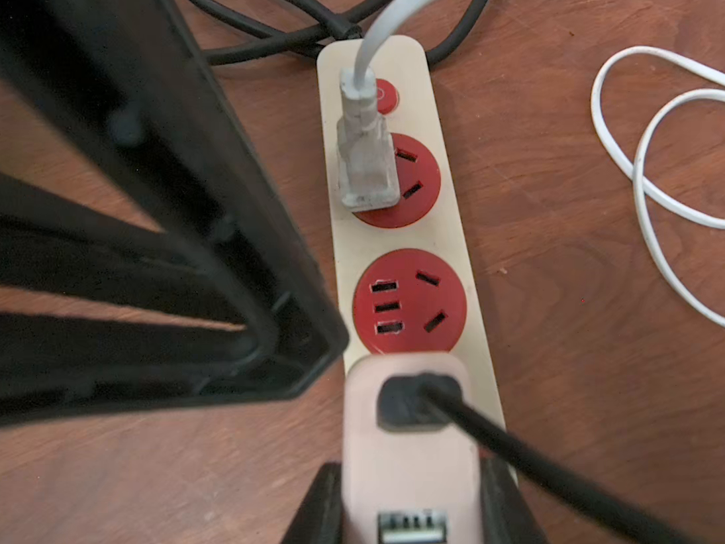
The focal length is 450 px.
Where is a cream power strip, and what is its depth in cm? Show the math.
Location: (403, 307)
Edges: (333, 251), (462, 223)
Apparent size = sqrt((462 - 333)**2 + (251 - 223)**2) = 132 px
Actual size ~ 4.5 cm
Depth = focal length * actual size / apparent size = 450 * 4.5 / 132 = 15.3 cm
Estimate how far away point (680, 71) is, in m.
0.214
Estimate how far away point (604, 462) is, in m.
0.151
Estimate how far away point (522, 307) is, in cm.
16.9
